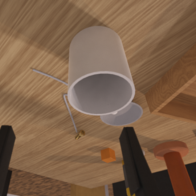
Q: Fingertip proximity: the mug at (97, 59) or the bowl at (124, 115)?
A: The mug
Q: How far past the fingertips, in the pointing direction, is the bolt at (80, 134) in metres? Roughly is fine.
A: 0.16 m
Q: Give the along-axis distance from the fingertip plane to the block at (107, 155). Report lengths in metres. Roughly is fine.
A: 0.16 m
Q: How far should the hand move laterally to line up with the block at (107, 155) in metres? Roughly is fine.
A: Right by 0.10 m
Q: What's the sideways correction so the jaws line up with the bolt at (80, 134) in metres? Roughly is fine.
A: Right by 0.02 m
